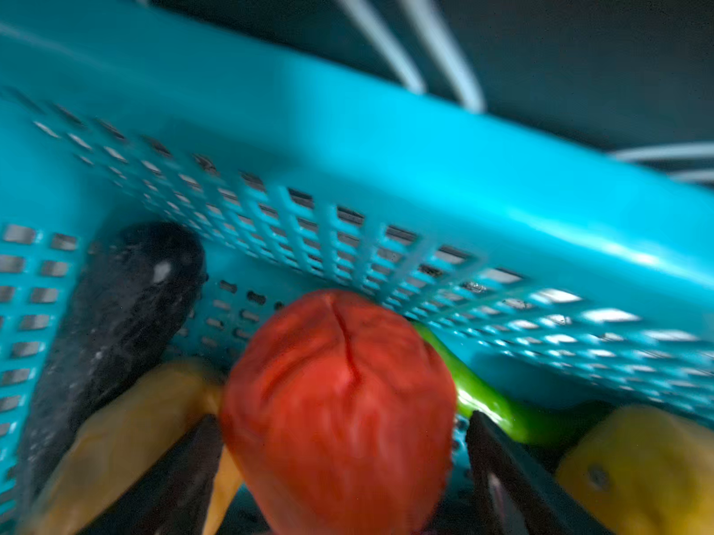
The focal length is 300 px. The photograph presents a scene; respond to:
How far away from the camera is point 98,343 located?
10.6 cm

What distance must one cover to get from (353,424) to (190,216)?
8.6 centimetres

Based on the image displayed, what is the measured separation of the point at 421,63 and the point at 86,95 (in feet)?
0.18

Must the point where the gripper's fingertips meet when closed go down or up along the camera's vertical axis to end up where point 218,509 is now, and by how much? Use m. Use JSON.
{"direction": "down", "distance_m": 0.028}

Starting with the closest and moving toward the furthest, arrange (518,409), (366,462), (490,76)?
(490,76) → (366,462) → (518,409)

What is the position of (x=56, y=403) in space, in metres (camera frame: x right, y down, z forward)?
(-0.111, 0.047, 0.107)

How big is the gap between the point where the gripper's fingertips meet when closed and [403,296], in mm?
44

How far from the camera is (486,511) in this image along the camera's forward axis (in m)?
0.09

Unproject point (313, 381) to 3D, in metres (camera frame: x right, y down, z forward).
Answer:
(-0.011, 0.027, 0.077)

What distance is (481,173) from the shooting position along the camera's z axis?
0.133 ft

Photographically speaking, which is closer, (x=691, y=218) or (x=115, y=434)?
(x=691, y=218)

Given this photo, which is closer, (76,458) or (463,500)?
(76,458)

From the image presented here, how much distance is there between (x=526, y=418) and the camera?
0.12m

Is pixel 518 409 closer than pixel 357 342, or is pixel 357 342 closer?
pixel 357 342

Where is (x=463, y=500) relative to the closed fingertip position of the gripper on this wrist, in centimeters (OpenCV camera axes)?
(5.2, 4.8, 4.2)

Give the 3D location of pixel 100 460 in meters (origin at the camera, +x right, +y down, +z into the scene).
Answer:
(-0.077, 0.054, 0.087)

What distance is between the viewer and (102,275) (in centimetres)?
10.8

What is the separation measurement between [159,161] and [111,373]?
8.6 cm

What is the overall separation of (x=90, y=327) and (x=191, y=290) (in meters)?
0.04

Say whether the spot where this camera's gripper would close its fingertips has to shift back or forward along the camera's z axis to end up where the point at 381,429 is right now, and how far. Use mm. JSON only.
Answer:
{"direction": "back", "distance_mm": 20}

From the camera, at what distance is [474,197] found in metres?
0.04

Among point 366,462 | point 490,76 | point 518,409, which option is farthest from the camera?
point 518,409

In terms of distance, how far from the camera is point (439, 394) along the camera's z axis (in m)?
0.09

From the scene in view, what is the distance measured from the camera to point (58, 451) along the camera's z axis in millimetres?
108

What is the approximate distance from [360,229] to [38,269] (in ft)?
0.43

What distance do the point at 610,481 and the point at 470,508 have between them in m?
0.06

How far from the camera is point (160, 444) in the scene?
0.09 m
